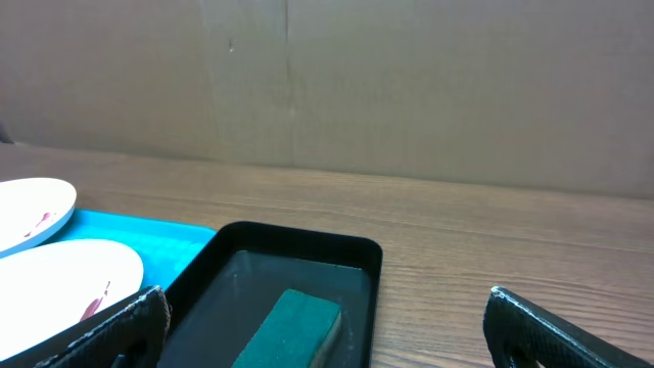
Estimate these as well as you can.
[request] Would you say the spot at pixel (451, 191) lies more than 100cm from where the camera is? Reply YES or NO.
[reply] NO.
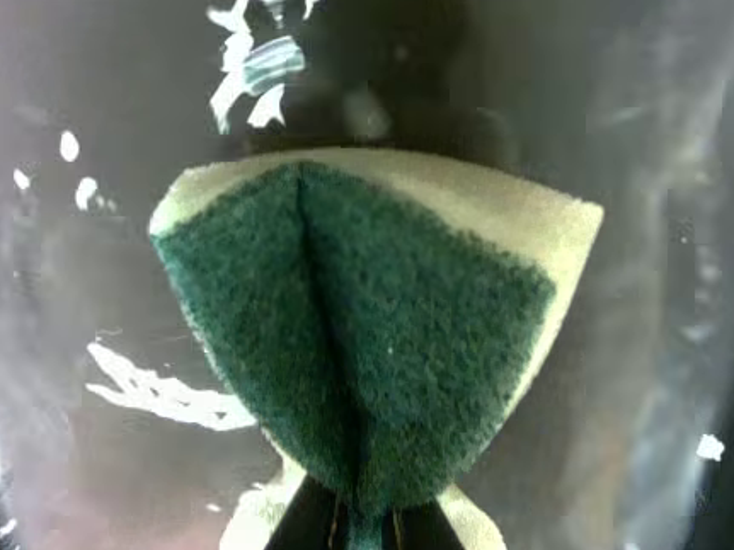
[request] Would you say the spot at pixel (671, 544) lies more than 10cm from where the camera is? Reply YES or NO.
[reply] YES.
